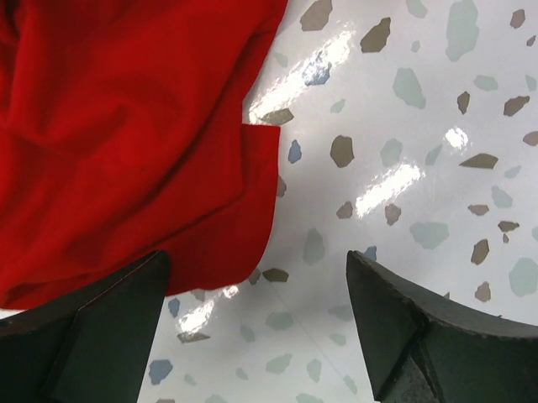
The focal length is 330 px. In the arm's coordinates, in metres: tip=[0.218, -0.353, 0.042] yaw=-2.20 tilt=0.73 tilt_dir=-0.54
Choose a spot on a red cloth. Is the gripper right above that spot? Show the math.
Red cloth: at (129, 157)
Where the gripper would land: (260, 247)
Offset right in the image ≈ -0.056 m
Offset up in the image ≈ 0.045 m
Image right, in the arm's axes = (cos(yaw), sin(yaw)) = (cos(-2.20), sin(-2.20)) = (-0.589, -0.808)
Image up, in the arm's axes = (-sin(yaw), cos(yaw)) = (0.808, -0.589)
Move = offset right × image right + offset up × image up = -0.056 × (-0.589, -0.808) + 0.045 × (0.808, -0.589) = (0.069, 0.019) m
Goal = tip + move = (0.218, -0.353) + (0.069, 0.019) = (0.287, -0.334) m
Length of the move = √(0.069² + 0.019²) = 0.072 m
Lined up (within 0.02 m)? 0.072 ≥ 0.02, so no
